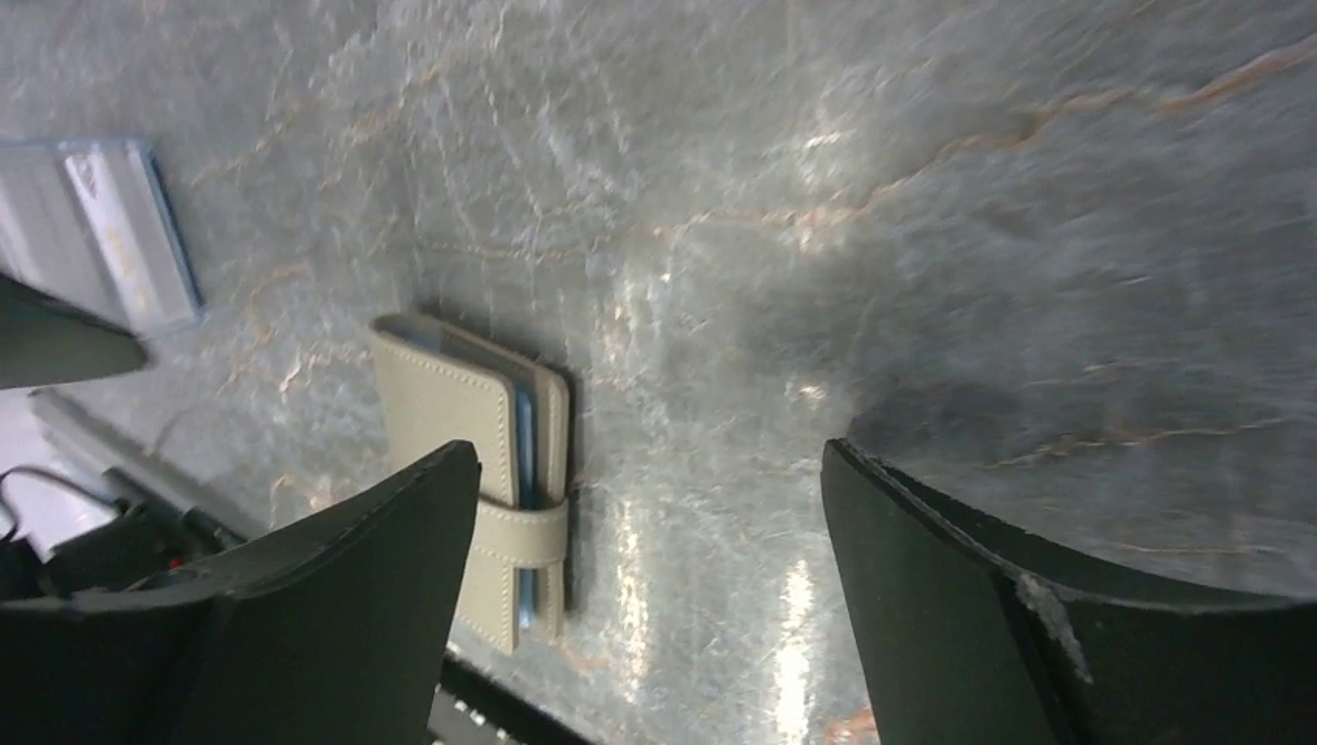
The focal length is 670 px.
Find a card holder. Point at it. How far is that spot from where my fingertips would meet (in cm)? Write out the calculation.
Where the fingertips would meet: pixel (650, 452), depth: about 14.9 cm
Card holder: pixel (451, 376), depth: about 19.9 cm
Ahead = object depth - fingertip depth = 19.9 - 14.9 = 5.0 cm
Right of the fingertips: about -5.9 cm
Down from the fingertips: about -1.7 cm
Straight-line distance = sqrt(ahead^2 + right^2 + down^2) = sqrt(5.0^2 + (-5.9)^2 + (-1.7)^2) = 7.9 cm
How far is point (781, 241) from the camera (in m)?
0.14
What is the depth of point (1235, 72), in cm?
9.6
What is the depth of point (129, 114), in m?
0.32
